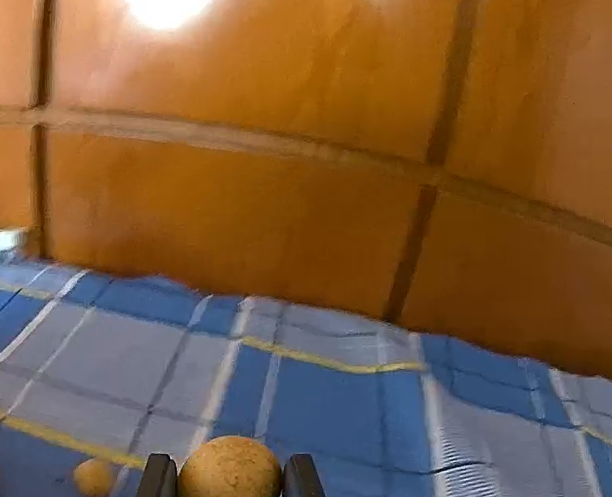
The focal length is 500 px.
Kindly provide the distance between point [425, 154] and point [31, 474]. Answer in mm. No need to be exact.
417 millimeters
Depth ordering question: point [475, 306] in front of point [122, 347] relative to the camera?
No
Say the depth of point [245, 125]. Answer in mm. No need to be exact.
453 millimeters
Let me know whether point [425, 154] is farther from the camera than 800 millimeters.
No
